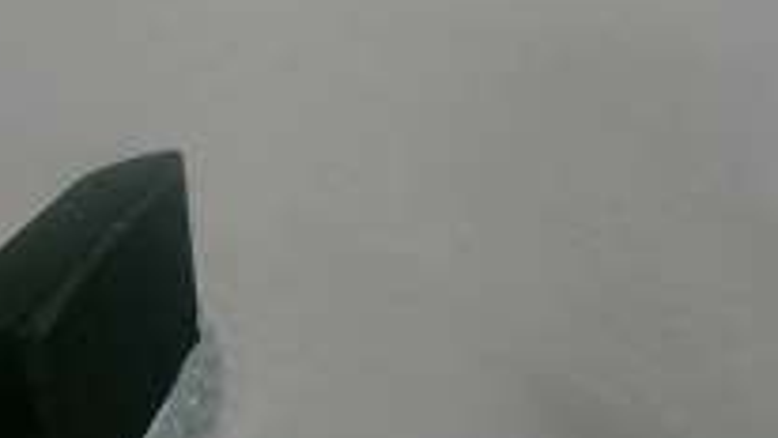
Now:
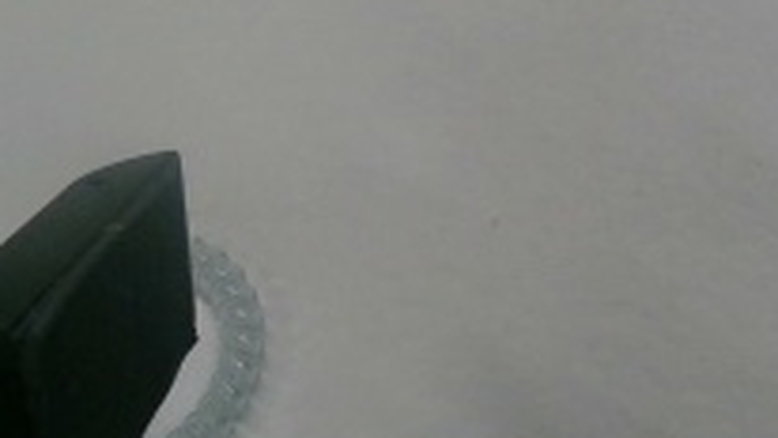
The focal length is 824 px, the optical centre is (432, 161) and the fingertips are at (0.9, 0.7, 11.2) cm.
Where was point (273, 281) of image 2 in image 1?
[233, 315]
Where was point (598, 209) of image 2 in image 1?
[572, 228]
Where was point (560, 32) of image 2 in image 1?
[531, 56]
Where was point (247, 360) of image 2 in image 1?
[201, 397]
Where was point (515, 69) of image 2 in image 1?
[485, 94]
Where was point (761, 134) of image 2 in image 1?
[739, 144]
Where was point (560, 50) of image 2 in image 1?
[531, 74]
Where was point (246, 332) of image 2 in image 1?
[201, 367]
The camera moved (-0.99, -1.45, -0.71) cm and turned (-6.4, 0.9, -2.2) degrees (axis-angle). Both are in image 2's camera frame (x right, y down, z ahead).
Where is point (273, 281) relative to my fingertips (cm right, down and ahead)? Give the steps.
Same point in image 1: (233, 315)
Lens distortion: small
Corrected for the turn = (233, 315) rotated by (6.4, -0.9, 2.2) degrees = (218, 214)
Disparity in y = 214 - 281 = -67 px
Pixels from centre = 214 - 161 = 53 px
Depth = (focal length * move down - pixels from centre * move ahead) / disparity = (824 * (-1.45) - 53 * (-0.71)) / (-67) = (-1194.8 - (-37.63)) / (-67) = -1157.17 / (-67) = 17.3 cm
Right of the camera = (x - centre x) * depth / focal length = (273 - 432) * 17.3 / 824 = -3.3 cm
Down from the camera = (y - centre y) * depth / focal length = (281 - 161) * 17.3 / 824 = 2.5 cm
From the fingertips = (right, down, depth) - fingertips = (-3.3, 2.5, 17.3) - (0.9, 0.7, 11.2) = (-4.2, 1.8, 6.1) cm
Between the fingers? no
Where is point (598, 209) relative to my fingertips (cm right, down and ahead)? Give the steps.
Same point in image 1: (572, 228)
Lens distortion: small
Corrected for the turn = (572, 228) rotated by (6.4, -0.9, 2.2) degrees = (557, 141)
Disparity in y = 141 - 209 = -68 px
Pixels from centre = 141 - 161 = -20 px
Depth = (focal length * move down - pixels from centre * move ahead) / disparity = (824 * (-1.45) - (-20) * (-0.71)) / (-68) = (-1194.8 - 14.2) / (-68) = -1209 / (-68) = 17.8 cm
Right of the camera = (x - centre x) * depth / focal length = (598 - 432) * 17.8 / 824 = 3.6 cm
Down from the camera = (y - centre y) * depth / focal length = (209 - 161) * 17.8 / 824 = 1.0 cm
From the fingertips = (right, down, depth) - fingertips = (3.6, 1.0, 17.8) - (0.9, 0.7, 11.2) = (2.7, 0.3, 6.6) cm
Between the fingers? no
